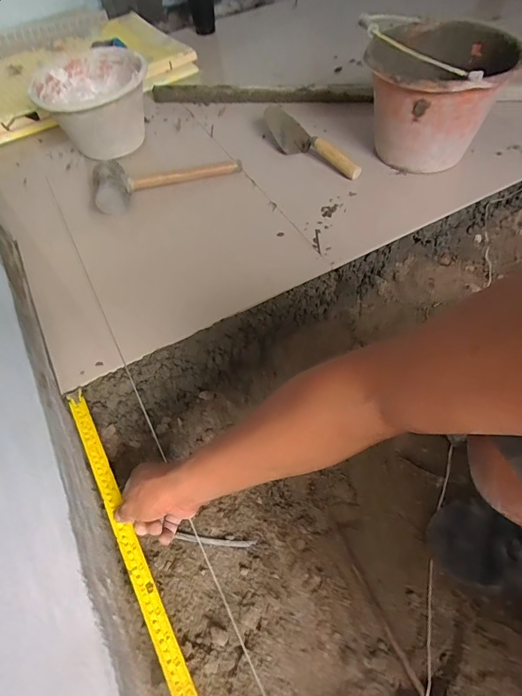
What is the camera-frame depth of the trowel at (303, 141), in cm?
87.2
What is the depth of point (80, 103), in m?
0.821
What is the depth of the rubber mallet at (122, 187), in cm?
82.7
